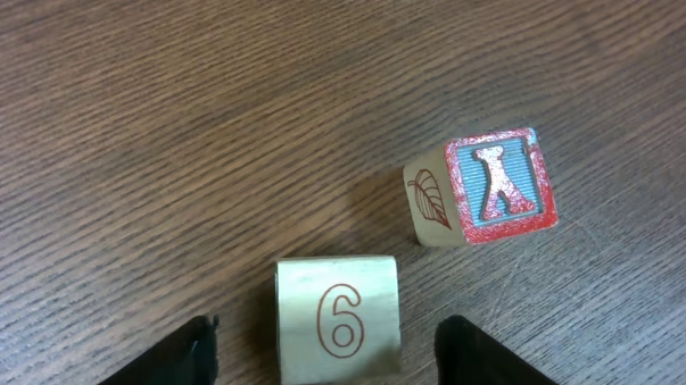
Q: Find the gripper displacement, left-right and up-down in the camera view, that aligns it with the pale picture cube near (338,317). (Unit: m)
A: 0.002 right, 0.007 up
